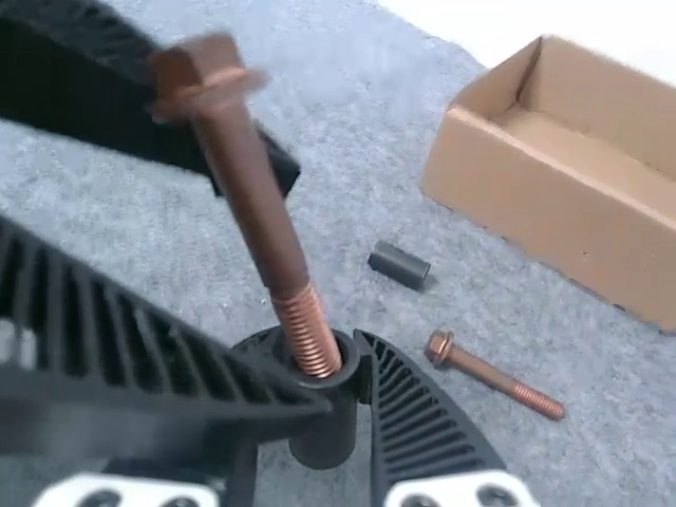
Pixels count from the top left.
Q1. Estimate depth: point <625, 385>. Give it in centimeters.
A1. 26.7 cm

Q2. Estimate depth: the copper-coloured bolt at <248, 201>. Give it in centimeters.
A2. 9.0 cm

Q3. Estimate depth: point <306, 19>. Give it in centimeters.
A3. 48.5 cm

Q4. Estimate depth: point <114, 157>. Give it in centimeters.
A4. 31.1 cm

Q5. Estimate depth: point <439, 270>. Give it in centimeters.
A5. 29.8 cm

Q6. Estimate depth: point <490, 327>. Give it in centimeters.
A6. 27.6 cm

